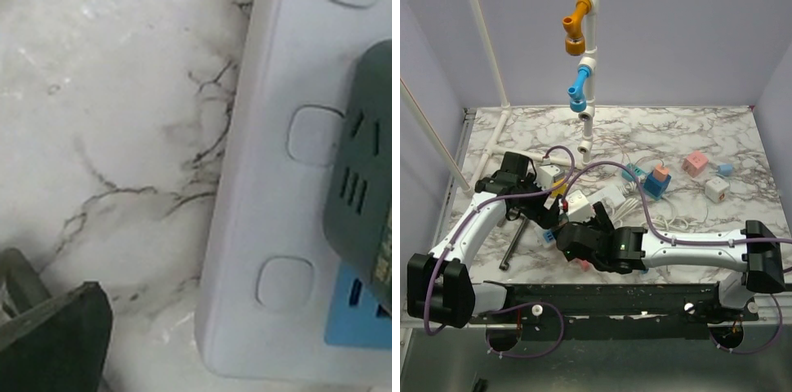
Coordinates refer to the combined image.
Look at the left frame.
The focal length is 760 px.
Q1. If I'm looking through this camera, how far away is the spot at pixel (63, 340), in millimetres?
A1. 137 mm

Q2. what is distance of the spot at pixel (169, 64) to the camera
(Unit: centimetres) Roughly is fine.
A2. 23 cm

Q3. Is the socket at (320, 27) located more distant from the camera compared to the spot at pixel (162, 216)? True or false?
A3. False

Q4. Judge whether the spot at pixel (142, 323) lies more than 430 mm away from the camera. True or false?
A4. False

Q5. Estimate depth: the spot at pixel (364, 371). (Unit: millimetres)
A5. 218 mm

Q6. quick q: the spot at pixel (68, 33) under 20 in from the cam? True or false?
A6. True

